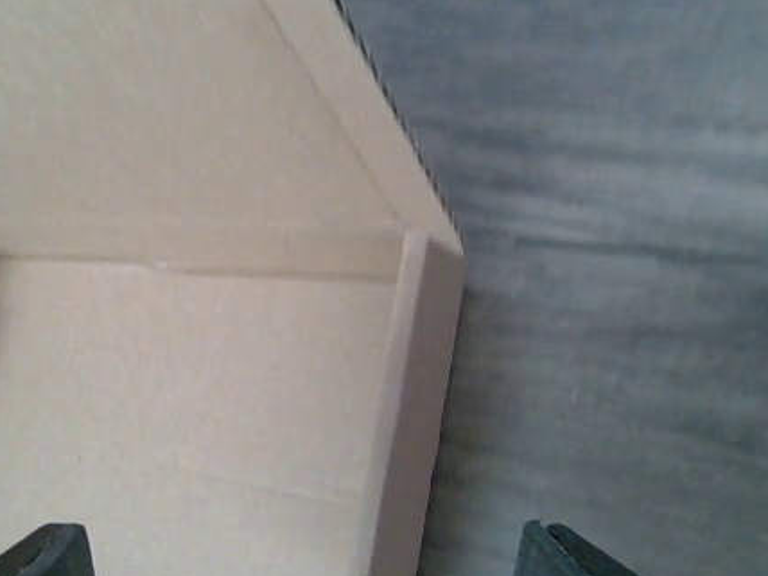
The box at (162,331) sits 6 in from the gripper's fingertips.
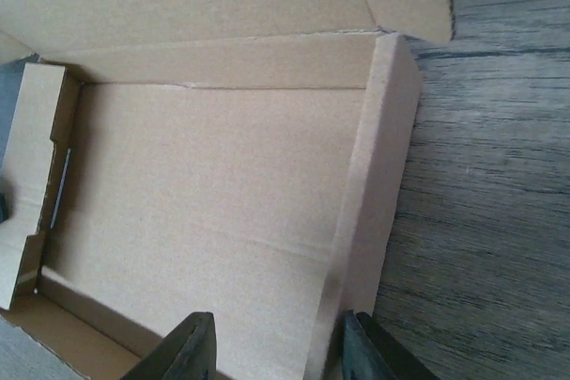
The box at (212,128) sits 4 in from the gripper's fingertips.
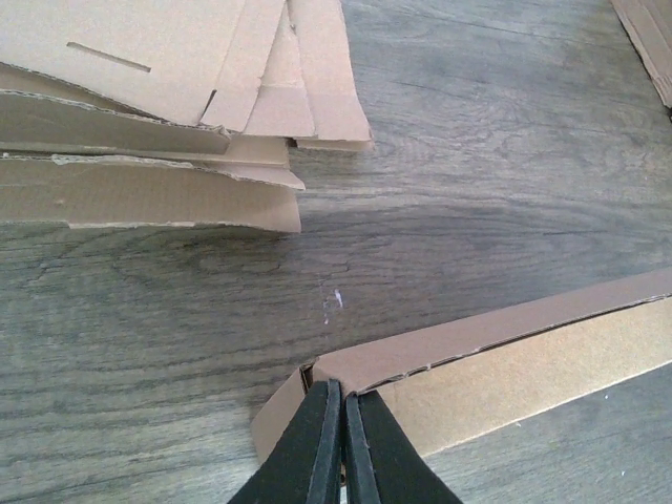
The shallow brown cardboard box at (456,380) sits 1 in from the gripper's fingertips.
